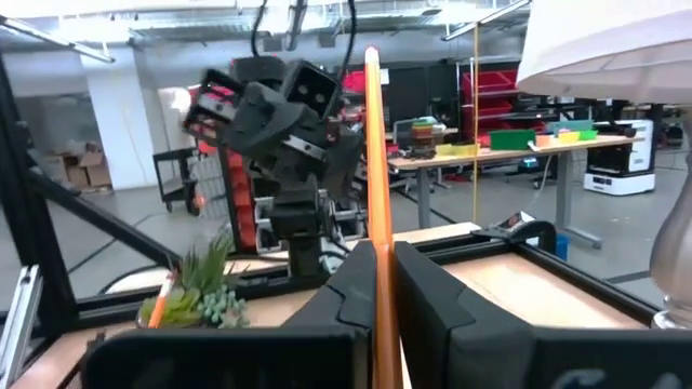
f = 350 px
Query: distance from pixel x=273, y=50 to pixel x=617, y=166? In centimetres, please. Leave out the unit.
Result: 424.8
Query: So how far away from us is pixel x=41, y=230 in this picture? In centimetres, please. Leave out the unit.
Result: 45.8
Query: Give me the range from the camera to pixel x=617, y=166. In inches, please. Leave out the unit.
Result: 132.9
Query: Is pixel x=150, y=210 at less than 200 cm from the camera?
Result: Nope.
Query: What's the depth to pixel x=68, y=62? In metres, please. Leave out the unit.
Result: 4.410
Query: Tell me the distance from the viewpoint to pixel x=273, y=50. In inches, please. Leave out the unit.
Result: 185.8
